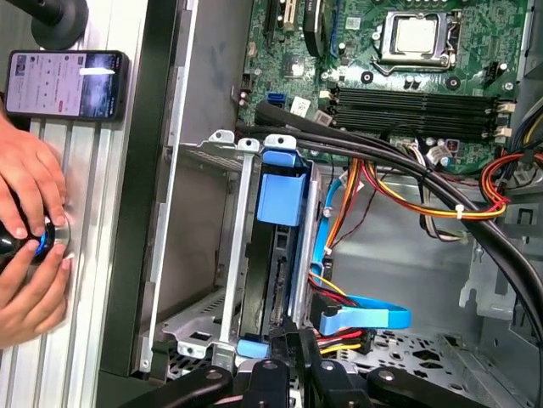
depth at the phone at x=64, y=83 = 39 cm
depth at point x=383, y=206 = 32 cm
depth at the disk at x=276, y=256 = 19 cm
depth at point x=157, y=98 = 18 cm
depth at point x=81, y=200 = 40 cm
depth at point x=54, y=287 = 38 cm
